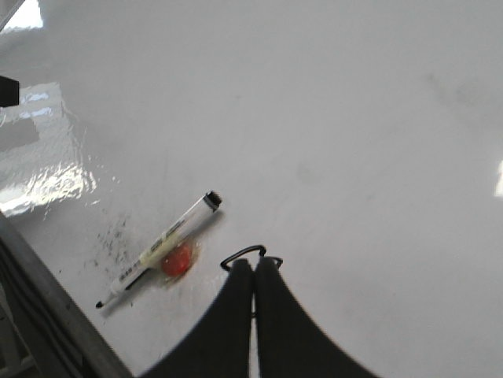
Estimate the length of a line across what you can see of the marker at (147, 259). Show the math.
Physical size ≈ 14.5 cm
Opposite edges: (97, 307), (217, 195)
Size in the image = √((217 - 97)² + (307 - 195)²) = 164 px
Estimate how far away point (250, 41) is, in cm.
39.2
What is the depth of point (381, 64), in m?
0.305
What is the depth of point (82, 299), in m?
0.355
